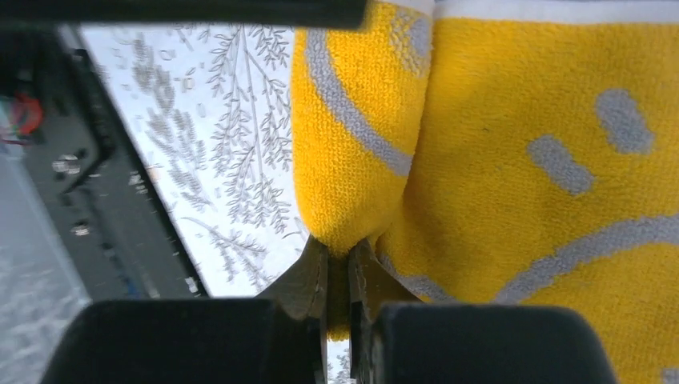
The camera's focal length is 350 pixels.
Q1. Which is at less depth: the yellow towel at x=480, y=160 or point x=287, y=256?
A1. the yellow towel at x=480, y=160

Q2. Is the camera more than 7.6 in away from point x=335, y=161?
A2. No.

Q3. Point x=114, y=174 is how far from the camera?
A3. Somewhere near 9.3 in.

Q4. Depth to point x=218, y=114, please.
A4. The depth is 7.5 in.

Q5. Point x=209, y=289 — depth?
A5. Point x=209, y=289 sits about 8.7 in away.

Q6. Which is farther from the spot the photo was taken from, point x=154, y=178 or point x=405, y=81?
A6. Probably point x=154, y=178.

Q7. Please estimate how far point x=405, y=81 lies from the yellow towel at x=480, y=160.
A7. Roughly 1.6 in.

